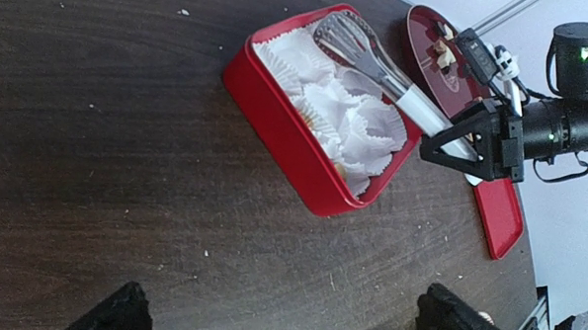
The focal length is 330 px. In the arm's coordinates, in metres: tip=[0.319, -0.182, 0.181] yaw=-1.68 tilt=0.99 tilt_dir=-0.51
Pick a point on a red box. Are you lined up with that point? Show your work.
Red box: at (254, 89)
Spot straight below the gripper: (168, 288)
Offset right in the image ≈ 0.046 m
Offset up in the image ≈ 0.169 m
Image right, in the arm's axes = (cos(yaw), sin(yaw)) = (cos(-1.68), sin(-1.68)) = (-0.109, -0.994)
Image up, in the arm's axes = (-sin(yaw), cos(yaw)) = (0.994, -0.109)
Move = offset right × image right + offset up × image up = 0.046 × (-0.109, -0.994) + 0.169 × (0.994, -0.109) = (0.163, -0.064) m
New position = tip + move = (0.319, -0.182) + (0.163, -0.064) = (0.482, -0.246) m
Distance to move = √(0.163² + (-0.064)²) = 0.175 m
Lined up (within 0.02 m)? 0.175 ≥ 0.02, so no
